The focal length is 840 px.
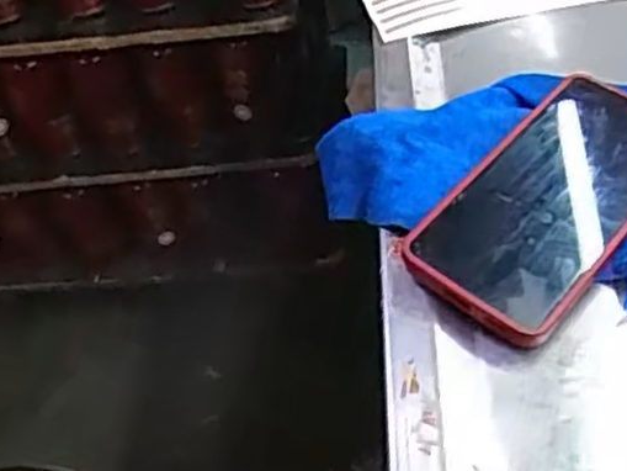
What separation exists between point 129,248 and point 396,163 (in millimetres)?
863

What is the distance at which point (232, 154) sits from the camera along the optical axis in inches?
44.94

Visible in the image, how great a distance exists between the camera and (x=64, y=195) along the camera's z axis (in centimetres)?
119.9

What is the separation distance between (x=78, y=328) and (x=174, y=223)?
0.218m

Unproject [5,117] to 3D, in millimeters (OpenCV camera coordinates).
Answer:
(-412, -158, 1142)

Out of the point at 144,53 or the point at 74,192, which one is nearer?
the point at 144,53

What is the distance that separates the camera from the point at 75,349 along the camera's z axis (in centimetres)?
124.2

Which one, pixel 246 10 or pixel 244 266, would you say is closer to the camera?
pixel 246 10

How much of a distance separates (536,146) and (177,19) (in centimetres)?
66.6

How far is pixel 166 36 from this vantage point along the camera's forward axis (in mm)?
991

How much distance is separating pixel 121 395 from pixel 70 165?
1.102ft

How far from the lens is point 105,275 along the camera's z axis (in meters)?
1.282

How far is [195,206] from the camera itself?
1.205 metres

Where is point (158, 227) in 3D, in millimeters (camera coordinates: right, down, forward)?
(-226, -12, 1231)

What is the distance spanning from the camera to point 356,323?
4.118 feet

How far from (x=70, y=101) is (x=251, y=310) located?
40.6 centimetres

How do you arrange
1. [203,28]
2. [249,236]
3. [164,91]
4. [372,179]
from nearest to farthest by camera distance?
[372,179] < [203,28] < [164,91] < [249,236]

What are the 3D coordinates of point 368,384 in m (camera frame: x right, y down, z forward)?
(0.086, 0.230, 1.291)

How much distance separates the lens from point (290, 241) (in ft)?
3.990

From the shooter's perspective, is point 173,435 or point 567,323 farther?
point 173,435

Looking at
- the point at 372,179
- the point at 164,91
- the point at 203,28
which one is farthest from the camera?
the point at 164,91

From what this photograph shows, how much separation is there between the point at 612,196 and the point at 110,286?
996 mm

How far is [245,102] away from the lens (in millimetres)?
1099
